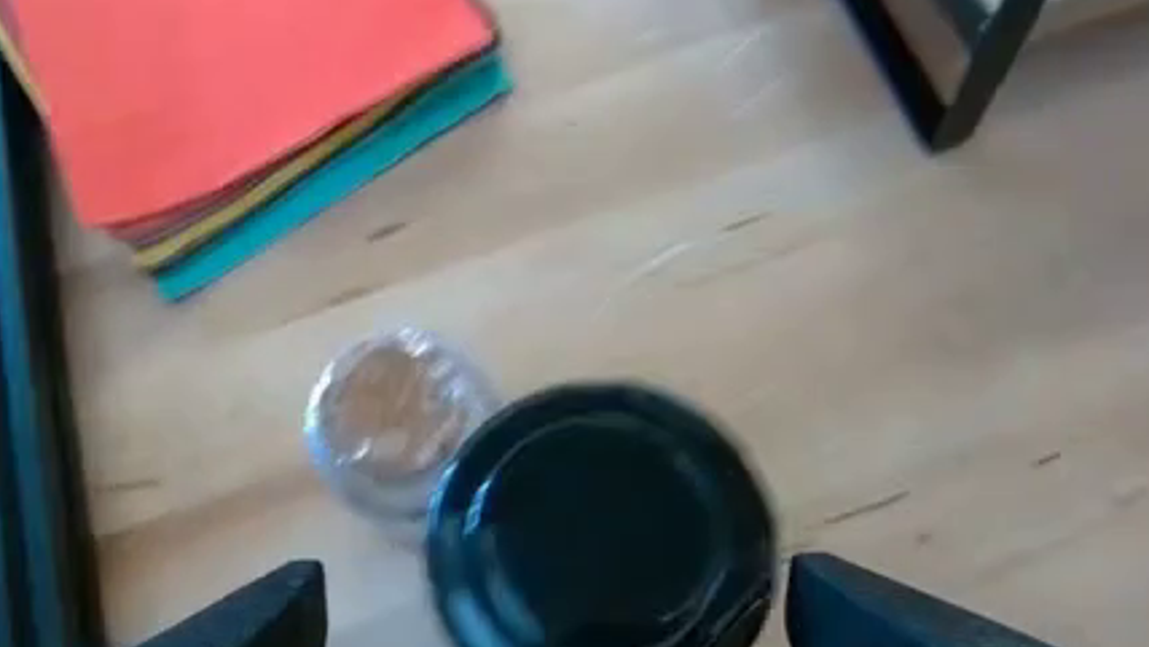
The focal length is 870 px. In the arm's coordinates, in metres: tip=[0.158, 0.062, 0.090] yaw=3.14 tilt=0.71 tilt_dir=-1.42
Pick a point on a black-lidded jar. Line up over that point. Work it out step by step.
Black-lidded jar: at (600, 546)
Spot straight below the gripper: (546, 600)
Error right in the picture ~ 0.007 m
Error up in the picture ~ 0.007 m
Picture right, in the arm's axes = (cos(yaw), sin(yaw)) = (cos(3.14), sin(3.14)) = (-1.000, 0.002)
Picture up, in the arm's axes = (-sin(yaw), cos(yaw)) = (-0.002, -1.000)
Move = error right * picture right + error up * picture up = 0.007 * (-1.000, 0.002) + 0.007 * (-0.002, -1.000) = (-0.007, -0.007) m
Goal = tip + move = (0.158, 0.062) + (-0.007, -0.007) = (0.151, 0.055) m
Distance to move = sqrt((-0.007)**2 + (-0.007)**2) = 0.010 m
Already lined up (within 0.02 m)? 0.010 < 0.02, so yes
